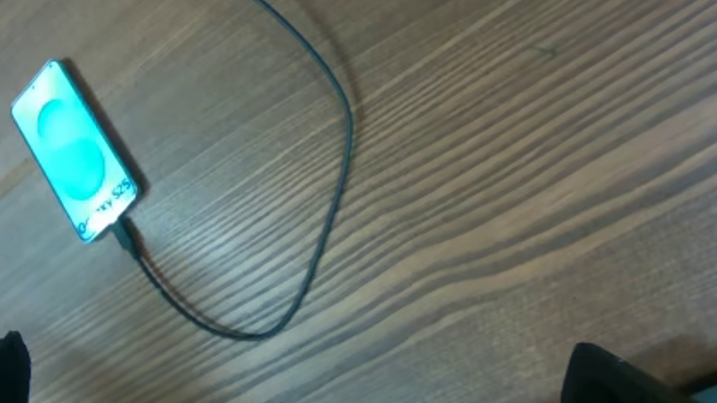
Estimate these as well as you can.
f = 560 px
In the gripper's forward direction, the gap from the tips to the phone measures 31.9 cm.
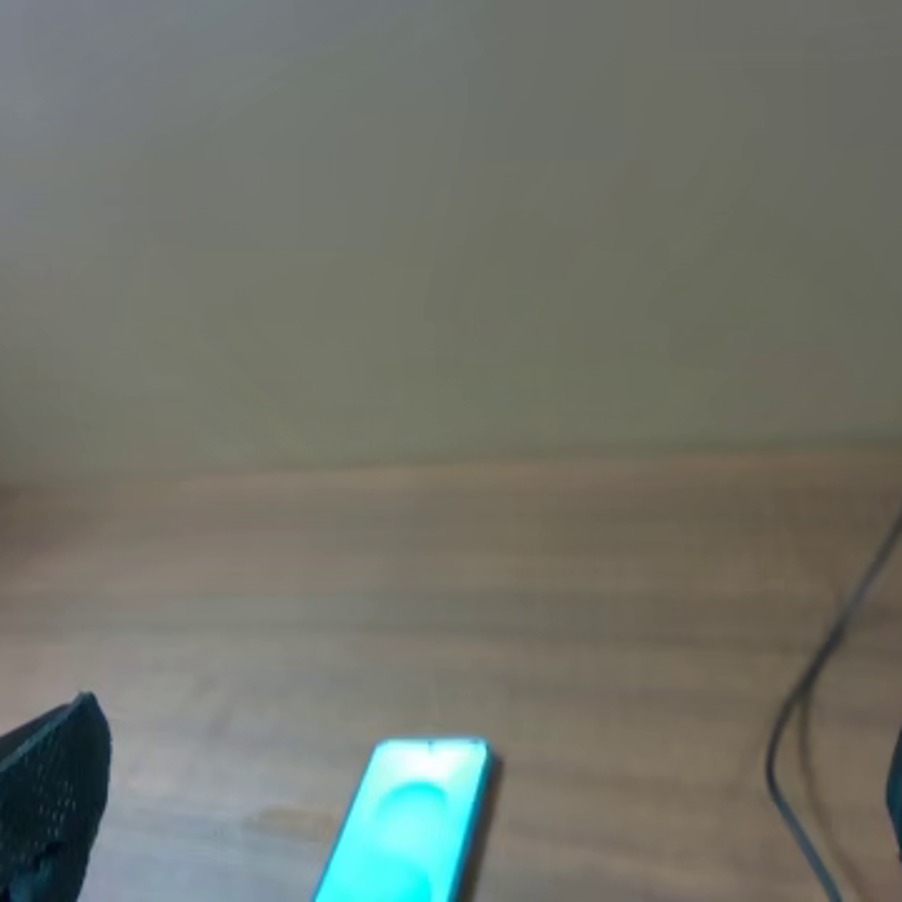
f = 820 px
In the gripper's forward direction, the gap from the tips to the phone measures 19.8 cm.
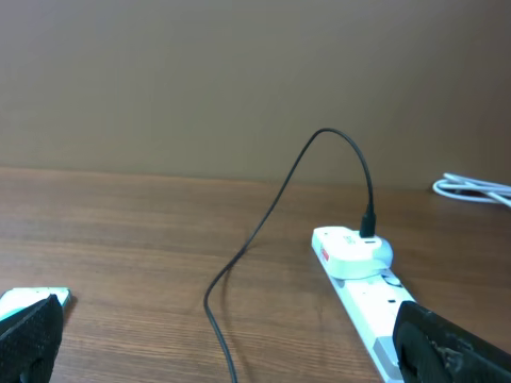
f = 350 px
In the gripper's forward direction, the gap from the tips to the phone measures 19.4 cm.
